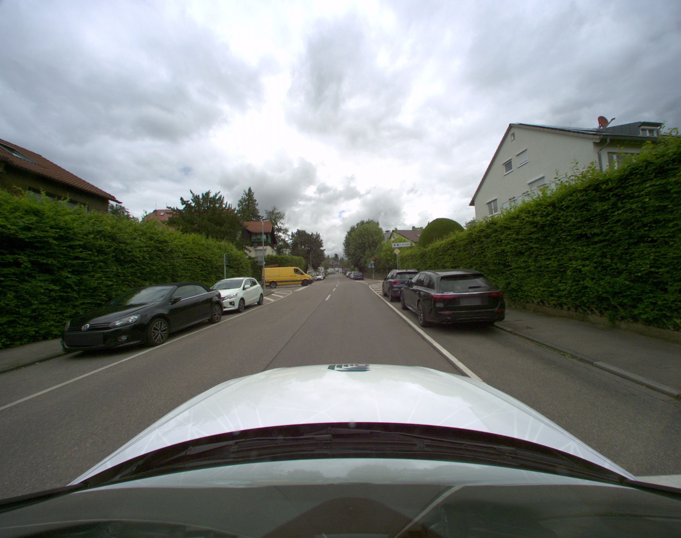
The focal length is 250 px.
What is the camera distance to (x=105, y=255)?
886cm

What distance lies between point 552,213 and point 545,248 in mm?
972

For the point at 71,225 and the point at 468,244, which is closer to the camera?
the point at 71,225

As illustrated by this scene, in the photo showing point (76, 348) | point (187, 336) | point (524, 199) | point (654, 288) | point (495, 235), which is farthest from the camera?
point (495, 235)

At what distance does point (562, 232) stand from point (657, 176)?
2.04 meters

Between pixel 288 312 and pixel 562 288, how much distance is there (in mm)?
8403

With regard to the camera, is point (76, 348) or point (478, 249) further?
point (478, 249)

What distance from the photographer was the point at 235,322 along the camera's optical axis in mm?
8309

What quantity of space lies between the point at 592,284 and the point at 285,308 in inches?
388

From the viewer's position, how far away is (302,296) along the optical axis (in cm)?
1574

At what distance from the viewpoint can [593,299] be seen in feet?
18.8

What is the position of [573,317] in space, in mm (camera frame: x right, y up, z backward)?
(5747, -1259, -6429)

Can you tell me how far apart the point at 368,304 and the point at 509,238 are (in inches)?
229

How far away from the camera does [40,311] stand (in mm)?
6681

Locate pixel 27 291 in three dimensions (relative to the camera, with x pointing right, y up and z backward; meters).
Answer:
(-8.06, -0.61, -6.45)

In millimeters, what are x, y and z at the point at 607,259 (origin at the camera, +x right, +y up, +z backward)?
(5403, 161, -5254)

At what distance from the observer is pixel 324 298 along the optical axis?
14.4 metres

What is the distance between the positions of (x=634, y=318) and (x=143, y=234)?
15.8 metres

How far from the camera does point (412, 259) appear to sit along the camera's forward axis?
20.9 meters

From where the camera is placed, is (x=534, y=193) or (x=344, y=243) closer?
(x=534, y=193)

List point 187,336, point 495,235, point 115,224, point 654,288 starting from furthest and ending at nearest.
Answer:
point 115,224 → point 495,235 → point 187,336 → point 654,288

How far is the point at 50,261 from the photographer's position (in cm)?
700

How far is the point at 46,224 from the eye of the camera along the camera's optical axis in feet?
23.8
